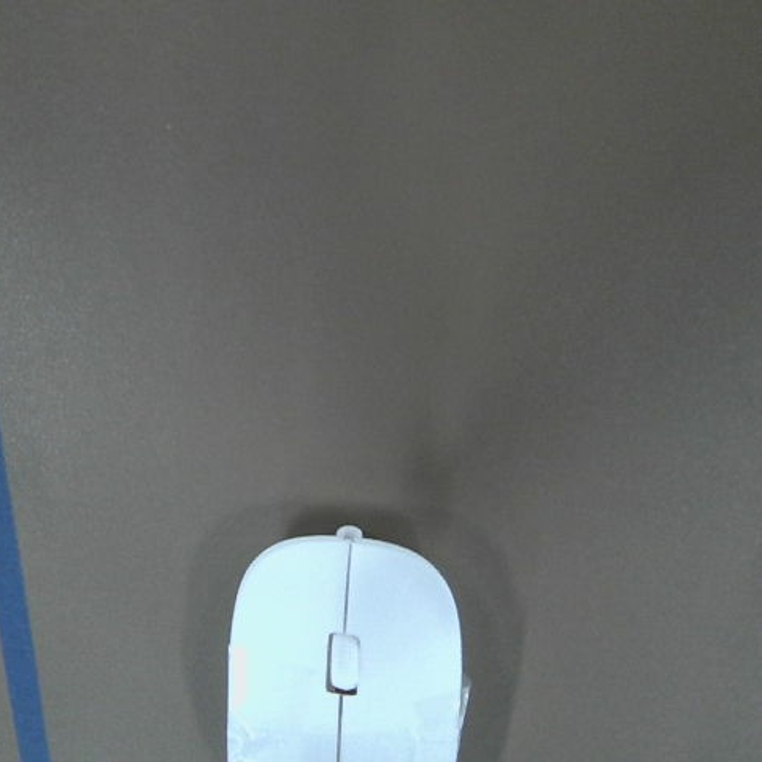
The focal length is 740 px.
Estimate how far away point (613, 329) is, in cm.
16.0
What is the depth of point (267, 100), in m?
0.15
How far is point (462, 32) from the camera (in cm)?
14.1
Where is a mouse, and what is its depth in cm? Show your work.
Pixel: (346, 673)
Endpoints: (229, 643), (461, 643)
Span in pixels = 461 - 229 = 232 px
Physical span ~ 5.6 cm
Depth = focal length * physical span / span in pixels = 740 * 5.6 / 232 = 17.9 cm
